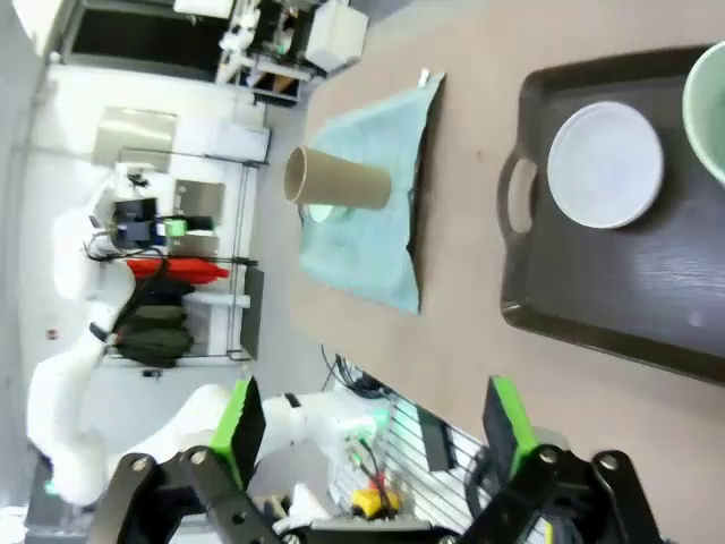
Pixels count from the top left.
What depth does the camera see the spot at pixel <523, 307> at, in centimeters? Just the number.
42.7
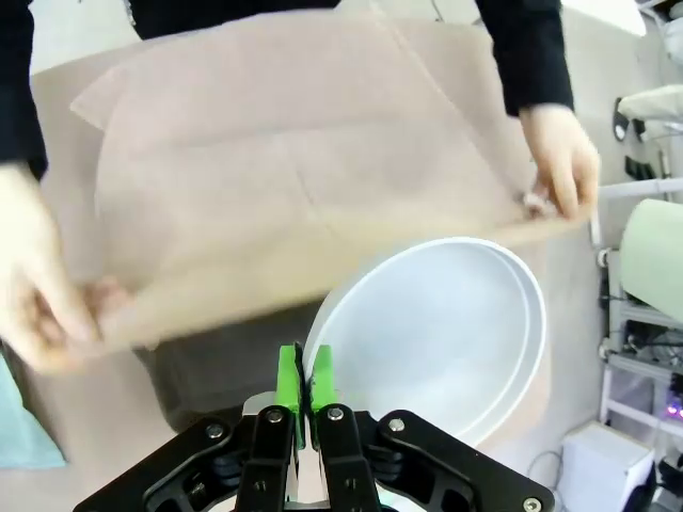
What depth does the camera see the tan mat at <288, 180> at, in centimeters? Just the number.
39.4
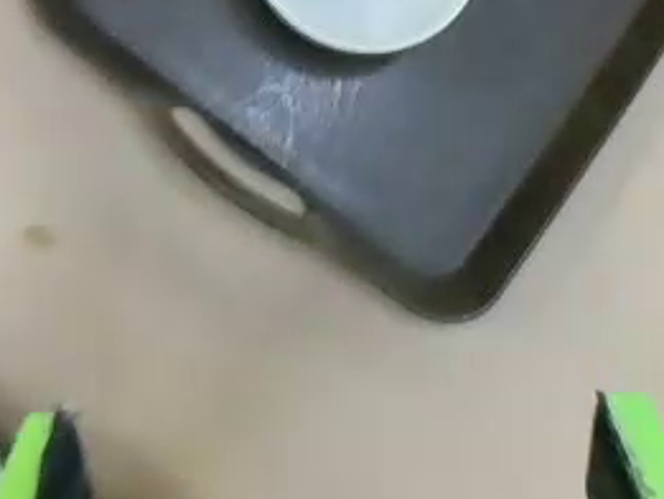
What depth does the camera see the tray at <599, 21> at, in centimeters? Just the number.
49.3
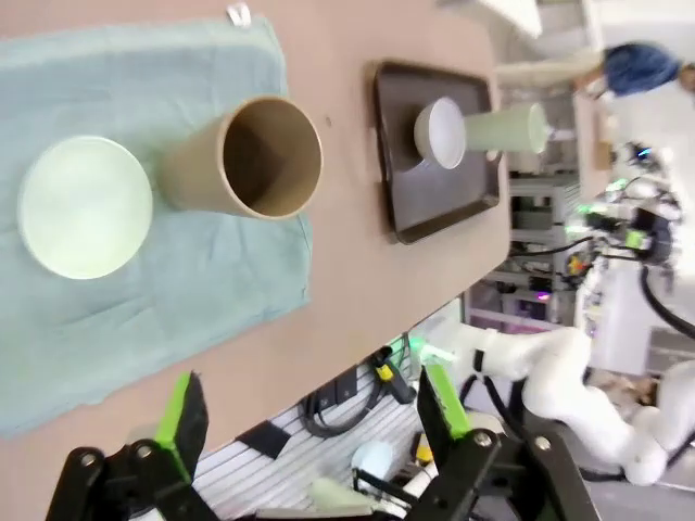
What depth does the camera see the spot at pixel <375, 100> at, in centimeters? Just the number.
54.8
